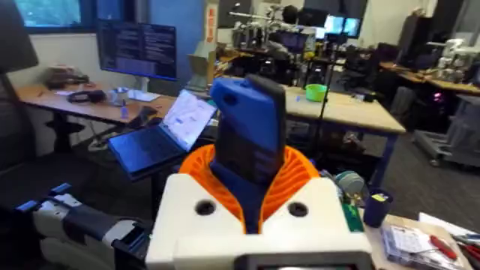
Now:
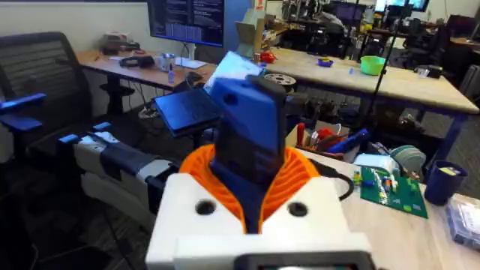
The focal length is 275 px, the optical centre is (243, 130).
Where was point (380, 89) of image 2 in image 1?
[324, 115]
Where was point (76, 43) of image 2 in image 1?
[17, 78]
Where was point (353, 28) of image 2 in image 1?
[298, 54]
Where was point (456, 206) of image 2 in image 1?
[388, 227]
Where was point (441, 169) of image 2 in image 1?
[373, 196]
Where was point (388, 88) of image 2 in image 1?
[331, 113]
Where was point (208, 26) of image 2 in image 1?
[161, 61]
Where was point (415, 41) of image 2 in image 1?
[352, 66]
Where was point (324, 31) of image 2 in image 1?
[272, 61]
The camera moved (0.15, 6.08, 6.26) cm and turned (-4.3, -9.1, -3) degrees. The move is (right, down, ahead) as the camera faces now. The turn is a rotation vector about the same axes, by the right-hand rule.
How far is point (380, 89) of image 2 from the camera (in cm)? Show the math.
Same point in image 1: (324, 115)
Lens distortion: small
With the camera's turn undone = (324, 115) rotated by (4.3, 9.1, 3) degrees = (376, 98)
Shift in y = 98 - 89 = 9 px, too small to triangulate
Estimated depth ≈ 197.8 cm
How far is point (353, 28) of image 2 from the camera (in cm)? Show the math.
Same point in image 1: (298, 54)
Lens distortion: small
With the camera's turn undone = (298, 54) rotated by (4.3, 9.1, 3) degrees = (352, 31)
Shift in y = 31 - 28 = 3 px, too small to triangulate
Estimated depth ≈ 483.8 cm
